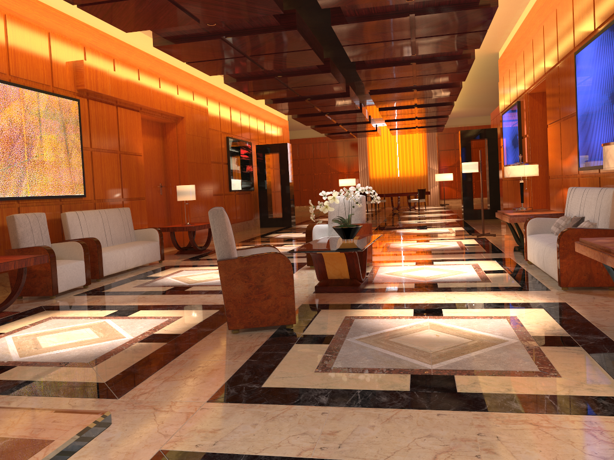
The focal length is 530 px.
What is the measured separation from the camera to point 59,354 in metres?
3.73

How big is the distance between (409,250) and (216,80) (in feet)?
24.8

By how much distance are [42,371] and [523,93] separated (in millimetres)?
9425

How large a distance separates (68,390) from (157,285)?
3497mm

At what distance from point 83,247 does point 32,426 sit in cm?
616

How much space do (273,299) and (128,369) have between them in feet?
3.80

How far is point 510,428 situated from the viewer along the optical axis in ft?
7.47

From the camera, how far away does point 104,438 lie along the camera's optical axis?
94.0 inches

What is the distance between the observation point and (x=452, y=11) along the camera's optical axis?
22.6ft

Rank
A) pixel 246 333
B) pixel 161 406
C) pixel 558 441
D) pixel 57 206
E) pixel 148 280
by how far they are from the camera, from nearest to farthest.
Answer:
pixel 558 441
pixel 161 406
pixel 246 333
pixel 148 280
pixel 57 206

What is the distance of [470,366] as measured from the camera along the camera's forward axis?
3.06m

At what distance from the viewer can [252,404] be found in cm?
268

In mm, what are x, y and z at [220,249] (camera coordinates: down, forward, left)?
(311, 4056, 657)

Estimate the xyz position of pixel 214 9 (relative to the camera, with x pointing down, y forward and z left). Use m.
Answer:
(-2.38, 6.35, 1.10)

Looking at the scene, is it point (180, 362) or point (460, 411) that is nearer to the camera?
point (460, 411)

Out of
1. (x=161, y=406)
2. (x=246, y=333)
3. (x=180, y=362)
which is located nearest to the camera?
(x=161, y=406)

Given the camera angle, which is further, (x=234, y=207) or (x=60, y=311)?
(x=234, y=207)

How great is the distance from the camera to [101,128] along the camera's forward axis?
8.48 metres

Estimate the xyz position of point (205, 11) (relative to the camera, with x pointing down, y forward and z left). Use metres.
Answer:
(-2.38, 6.41, 1.23)

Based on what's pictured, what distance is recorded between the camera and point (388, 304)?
4.78m

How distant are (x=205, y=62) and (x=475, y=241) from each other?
5.59m

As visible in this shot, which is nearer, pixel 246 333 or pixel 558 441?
pixel 558 441

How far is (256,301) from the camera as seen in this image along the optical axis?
4.02 metres
